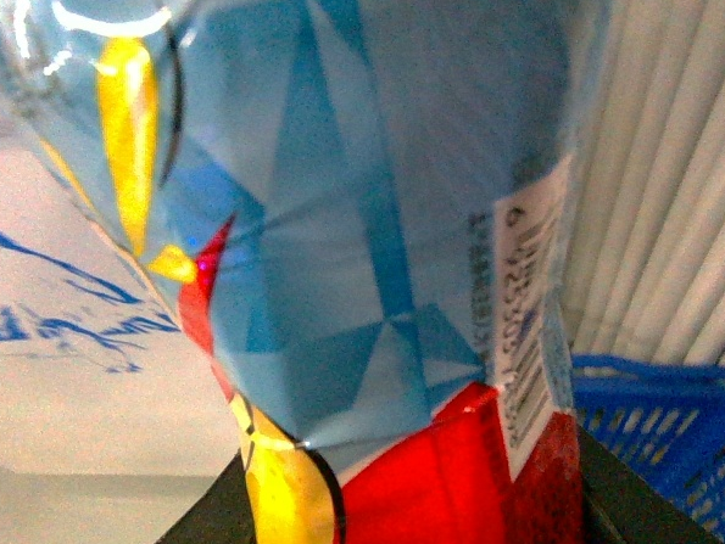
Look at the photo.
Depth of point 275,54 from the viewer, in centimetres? approx. 4.9 cm
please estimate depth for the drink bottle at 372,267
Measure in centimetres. approx. 5.7 cm
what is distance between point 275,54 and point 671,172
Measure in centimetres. approx. 42.6 cm
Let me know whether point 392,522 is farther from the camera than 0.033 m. yes
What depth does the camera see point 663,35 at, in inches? approx. 13.4 in
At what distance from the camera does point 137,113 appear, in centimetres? approx. 5.2 cm
